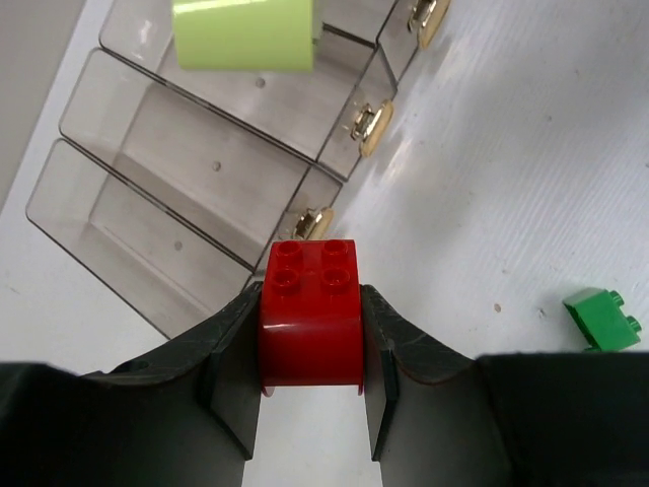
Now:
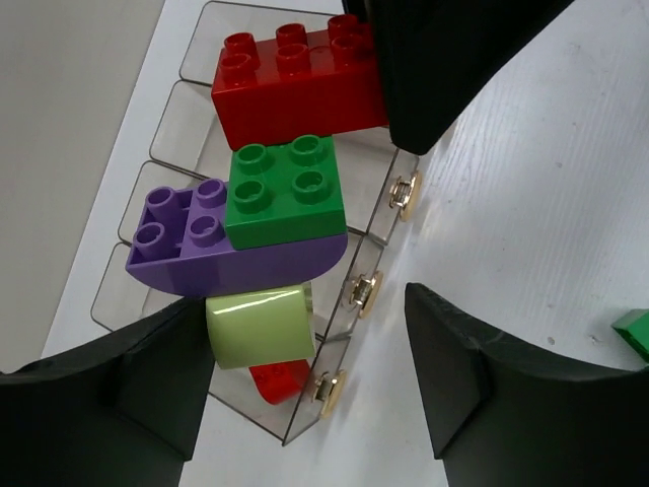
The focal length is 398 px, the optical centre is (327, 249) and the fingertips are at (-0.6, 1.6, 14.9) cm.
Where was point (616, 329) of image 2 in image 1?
[566, 305]
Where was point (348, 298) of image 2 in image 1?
[289, 232]
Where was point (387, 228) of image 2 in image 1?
[350, 164]
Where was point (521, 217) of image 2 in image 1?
[495, 171]
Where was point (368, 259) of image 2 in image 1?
[320, 193]
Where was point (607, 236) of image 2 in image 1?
[582, 206]
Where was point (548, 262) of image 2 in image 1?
[512, 224]
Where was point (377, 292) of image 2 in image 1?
[325, 231]
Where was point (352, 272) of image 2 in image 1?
[294, 204]
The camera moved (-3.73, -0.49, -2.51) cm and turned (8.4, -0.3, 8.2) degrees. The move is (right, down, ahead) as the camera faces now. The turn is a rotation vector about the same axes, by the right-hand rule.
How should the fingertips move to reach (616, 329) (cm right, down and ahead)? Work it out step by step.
In image 1: (566, 305)
Lens distortion: small
Without the rotation = (566, 305) rotated by (-8.4, 0.3, -8.2) degrees = (585, 330)
Parallax in x = 585 − 616 = -31 px
Pixels from centre = 585 − 327 = 258 px
Depth = (focal length × move right − pixels from centre × move ahead) / parallax = (398 × (-3.73) − 258 × (-2.51)) / (-31) = (-1484.54 − (-647.58)) / (-31) = -836.96 / (-31) = 27.0 cm
Right of the camera ≈ 19.8 cm
Down from the camera ≈ 5.5 cm
Offset = (right, down, depth) − fingertips = (19.8, 5.5, 27.0) − (-0.6, 1.6, 14.9) = (20.4, 3.9, 12.1) cm
Is that point where the fingertips would close? no
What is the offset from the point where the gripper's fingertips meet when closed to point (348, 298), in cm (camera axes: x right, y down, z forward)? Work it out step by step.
In image 1: (289, 232)
Lens distortion: small
Without the rotation = (289, 232) rotated by (-8.4, 0.3, -8.2) degrees = (293, 296)
Parallax in x = 293 − 348 = -55 px
Pixels from centre = 293 − 327 = -34 px
Depth = (focal length × move right − pixels from centre × move ahead) / parallax = (398 × (-3.73) − (-34) × (-2.51)) / (-55) = (-1484.54 − 85.34) / (-55) = -1569.88 / (-55) = 28.5 cm
Right of the camera = (x − centre x) × depth / focal length = (348 − 327) × 28.5 / 398 = 1.5 cm
Down from the camera = (y − centre y) × depth / focal length = (298 − 249) × 28.5 / 398 = 3.5 cm
Offset = (right, down, depth) − fingertips = (1.5, 3.5, 28.5) − (-0.6, 1.6, 14.9) = (2.1, 1.9, 13.6) cm
Is that point where the fingertips would close? no
